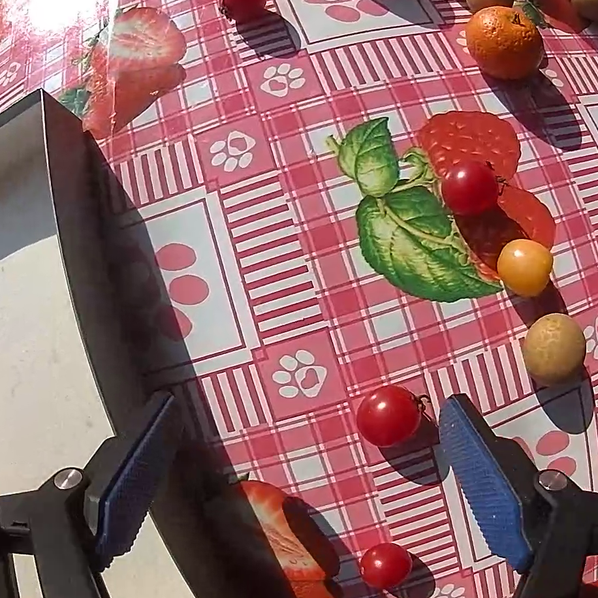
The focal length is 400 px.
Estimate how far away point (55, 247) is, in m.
0.154
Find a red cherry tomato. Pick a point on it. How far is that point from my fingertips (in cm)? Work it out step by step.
Where the fingertips would meet: pixel (307, 395), depth ≈ 13.1 cm
Red cherry tomato: pixel (389, 414), depth ≈ 12.9 cm
Ahead = object depth - fingertip depth = 12.9 - 13.1 = -0.2 cm
Right of the fingertips ≈ 2.7 cm
Down from the fingertips ≈ 0.7 cm
Distance = √(ahead² + right² + down²) = √((-0.2)² + 2.7² + 0.7²) = 2.8 cm
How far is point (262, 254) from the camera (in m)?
0.153
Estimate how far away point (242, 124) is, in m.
0.159
